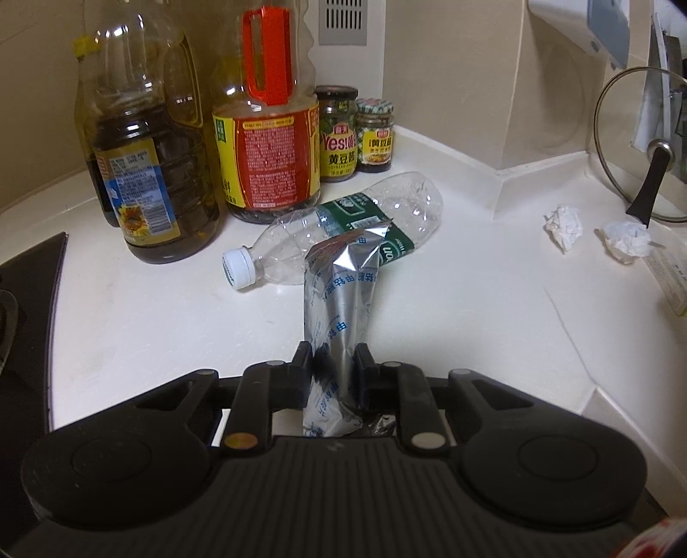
Question: Could you estimate how far the spot at x=450, y=86 is from the camera? Give it in mm. Leave out the unit.
Answer: 341

Question: If I drew a straight line from the spot at x=450, y=86 to the spot at x=449, y=20, how long would it be? Give it in mm. Leave out the unit.
Answer: 91

Question: which one closer to camera, the spot at x=449, y=20 or the spot at x=570, y=484?
Answer: spot at x=570, y=484

Question: Work out how much farther the spot at x=338, y=80 lies from the camera than the spot at x=294, y=226 does. Give it in mm. Leave out the unit.
Answer: 109

Question: What depth would a depth sensor at the camera report for the spot at x=534, y=329? Give it in mm. Leave out the unit.
Answer: 231

Question: How far off is the spot at x=135, y=170 from whoever took this picture? Give it in mm. Leave out the unit.
Answer: 221

Question: How far is it from the spot at x=570, y=484 over to the spot at x=338, y=80? Give it in mm. Leave out the unit.
Answer: 483

